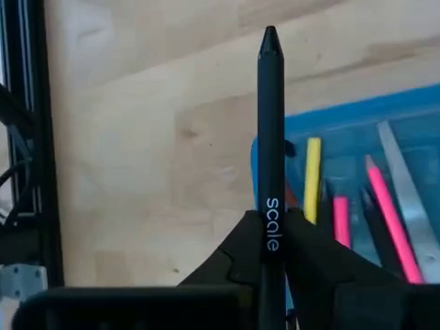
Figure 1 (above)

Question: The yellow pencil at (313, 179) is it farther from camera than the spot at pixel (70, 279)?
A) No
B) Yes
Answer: A

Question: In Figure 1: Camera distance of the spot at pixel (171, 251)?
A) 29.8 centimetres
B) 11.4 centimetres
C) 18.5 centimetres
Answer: A

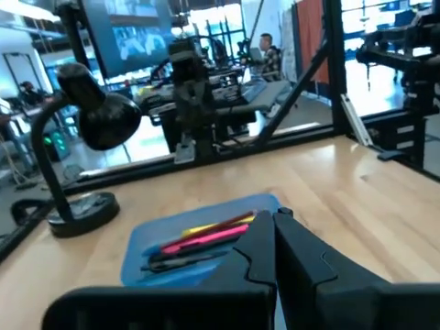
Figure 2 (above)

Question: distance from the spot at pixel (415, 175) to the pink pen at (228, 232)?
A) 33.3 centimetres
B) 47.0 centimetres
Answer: A

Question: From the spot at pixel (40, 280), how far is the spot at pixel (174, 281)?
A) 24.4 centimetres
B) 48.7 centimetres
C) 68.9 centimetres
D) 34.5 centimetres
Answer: A

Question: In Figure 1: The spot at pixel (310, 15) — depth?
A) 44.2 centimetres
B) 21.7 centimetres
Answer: B

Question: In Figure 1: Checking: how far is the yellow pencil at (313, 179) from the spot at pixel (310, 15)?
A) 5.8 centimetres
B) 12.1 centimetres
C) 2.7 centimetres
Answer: B

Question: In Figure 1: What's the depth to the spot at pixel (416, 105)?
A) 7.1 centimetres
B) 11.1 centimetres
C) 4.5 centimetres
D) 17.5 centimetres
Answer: D

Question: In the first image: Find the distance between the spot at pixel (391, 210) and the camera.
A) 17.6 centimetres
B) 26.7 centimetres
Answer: A

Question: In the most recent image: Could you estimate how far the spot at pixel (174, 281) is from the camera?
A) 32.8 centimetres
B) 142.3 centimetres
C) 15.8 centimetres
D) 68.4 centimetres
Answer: A

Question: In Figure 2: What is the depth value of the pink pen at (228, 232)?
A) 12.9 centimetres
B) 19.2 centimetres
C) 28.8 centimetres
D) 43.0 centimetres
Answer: D

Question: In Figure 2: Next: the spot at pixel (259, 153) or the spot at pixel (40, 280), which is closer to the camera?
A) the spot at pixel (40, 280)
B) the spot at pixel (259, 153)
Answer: A

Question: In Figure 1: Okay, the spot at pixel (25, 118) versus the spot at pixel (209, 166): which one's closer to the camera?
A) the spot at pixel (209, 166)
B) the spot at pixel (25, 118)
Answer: A

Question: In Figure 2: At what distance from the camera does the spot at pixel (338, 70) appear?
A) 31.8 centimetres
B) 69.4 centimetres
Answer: B

